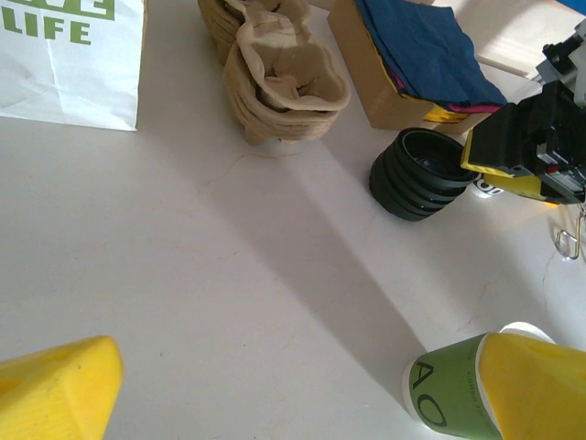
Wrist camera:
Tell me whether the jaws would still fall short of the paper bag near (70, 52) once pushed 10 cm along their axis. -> yes
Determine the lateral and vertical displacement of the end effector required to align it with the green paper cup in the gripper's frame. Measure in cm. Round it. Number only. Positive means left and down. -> (-11, 17)
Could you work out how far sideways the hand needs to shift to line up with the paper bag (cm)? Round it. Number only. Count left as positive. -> 15
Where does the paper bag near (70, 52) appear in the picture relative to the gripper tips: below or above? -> above
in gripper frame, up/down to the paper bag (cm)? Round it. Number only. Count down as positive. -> -7
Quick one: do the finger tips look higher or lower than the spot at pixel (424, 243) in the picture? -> lower
